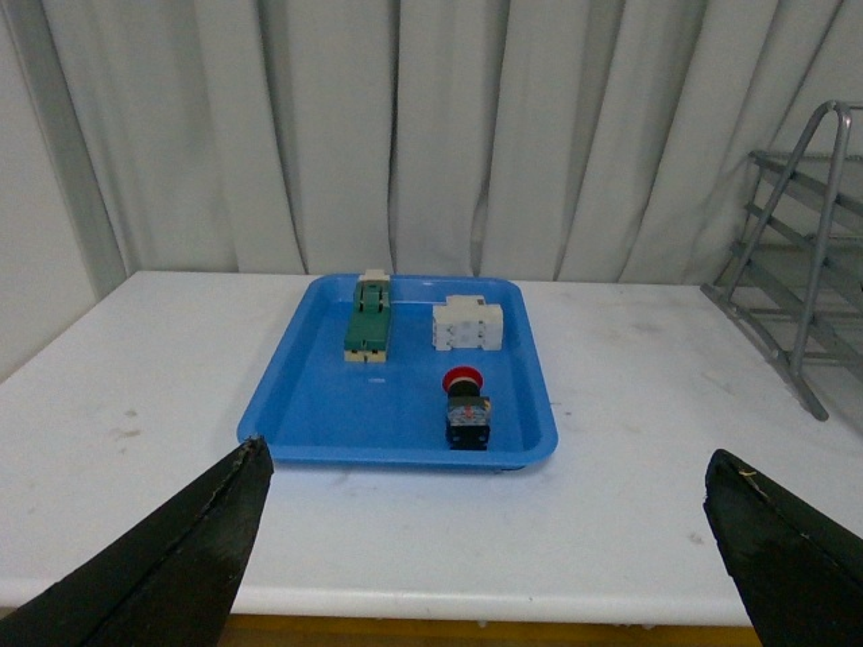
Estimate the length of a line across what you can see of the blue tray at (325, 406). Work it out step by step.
Actual span ≈ 26.2 cm
Edge pixels: (268, 366), (543, 375)
Span in pixels = √((543 - 268)² + (375 - 366)²) = 275 px
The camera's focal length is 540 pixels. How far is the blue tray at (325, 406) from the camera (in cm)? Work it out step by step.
Distance = focal length · actual span / span in pixels = 540 · 26.2 / 275 = 51.4 cm
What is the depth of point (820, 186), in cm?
50.7
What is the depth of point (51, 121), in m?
0.605
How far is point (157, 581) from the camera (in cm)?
6.7
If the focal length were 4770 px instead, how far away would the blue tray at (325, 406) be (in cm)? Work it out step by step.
Distance = focal length · actual span / span in pixels = 4770 · 26.2 / 275 = 454.5 cm
